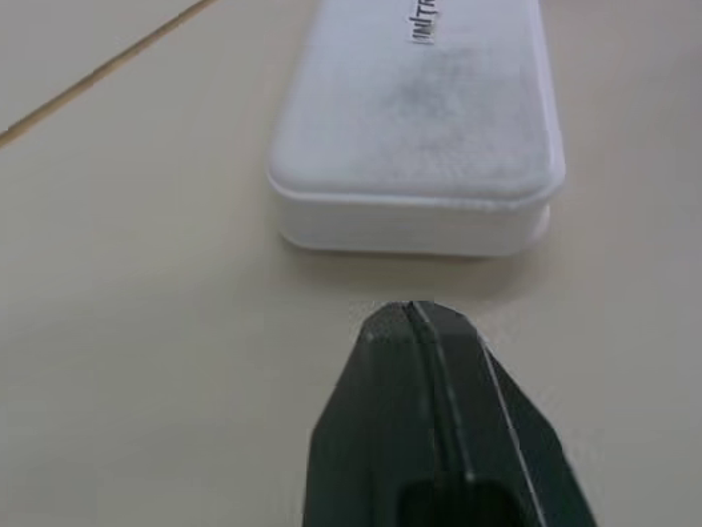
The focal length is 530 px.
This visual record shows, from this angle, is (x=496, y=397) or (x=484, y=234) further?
(x=484, y=234)

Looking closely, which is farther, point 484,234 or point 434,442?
point 484,234

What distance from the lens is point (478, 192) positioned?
0.10 m

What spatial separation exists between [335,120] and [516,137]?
3.7 centimetres

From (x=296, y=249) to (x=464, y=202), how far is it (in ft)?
0.13

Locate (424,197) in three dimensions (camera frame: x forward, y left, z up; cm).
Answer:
(10.3, -1.4, 1.3)

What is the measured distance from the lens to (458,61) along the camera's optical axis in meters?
0.12

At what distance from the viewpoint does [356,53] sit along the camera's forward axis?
122 mm

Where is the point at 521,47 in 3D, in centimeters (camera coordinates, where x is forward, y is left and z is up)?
(12.3, -4.0, 5.0)

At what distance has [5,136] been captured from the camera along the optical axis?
0.15 metres

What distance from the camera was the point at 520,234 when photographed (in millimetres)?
108

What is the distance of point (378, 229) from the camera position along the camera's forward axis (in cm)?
11.0

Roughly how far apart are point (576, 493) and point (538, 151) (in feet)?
0.22

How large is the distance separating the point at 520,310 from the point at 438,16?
0.07 m

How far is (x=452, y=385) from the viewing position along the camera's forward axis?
6.4 centimetres

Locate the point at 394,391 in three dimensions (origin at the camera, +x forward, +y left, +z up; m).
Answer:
(0.064, -0.005, -0.016)

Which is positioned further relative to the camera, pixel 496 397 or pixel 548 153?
pixel 548 153

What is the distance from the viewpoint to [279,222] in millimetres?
116

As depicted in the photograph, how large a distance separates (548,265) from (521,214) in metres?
0.02

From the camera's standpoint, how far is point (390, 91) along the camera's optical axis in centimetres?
11.6

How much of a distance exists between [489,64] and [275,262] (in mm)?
66
